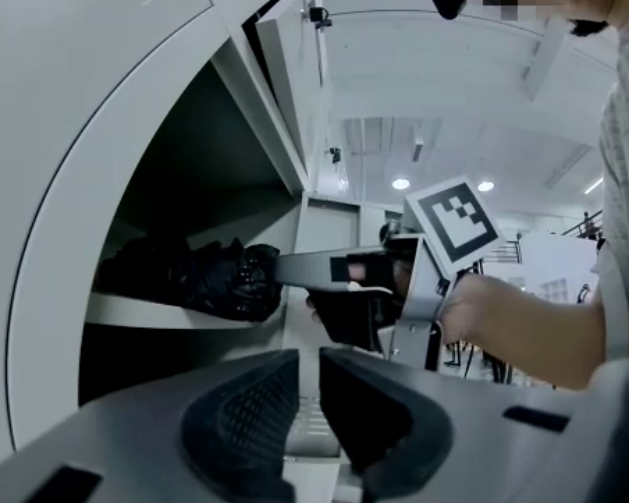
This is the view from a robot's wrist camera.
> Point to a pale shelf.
x=177, y=311
